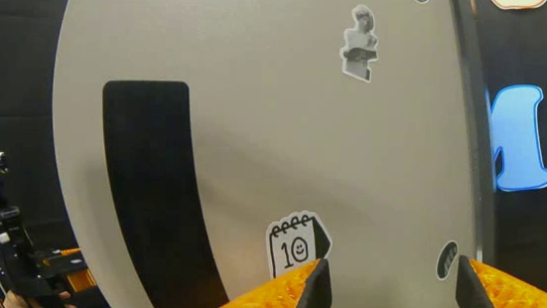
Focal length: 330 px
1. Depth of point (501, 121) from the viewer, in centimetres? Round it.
Somewhere near 65 centimetres.
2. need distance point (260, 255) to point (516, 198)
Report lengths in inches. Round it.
I get 31 inches.
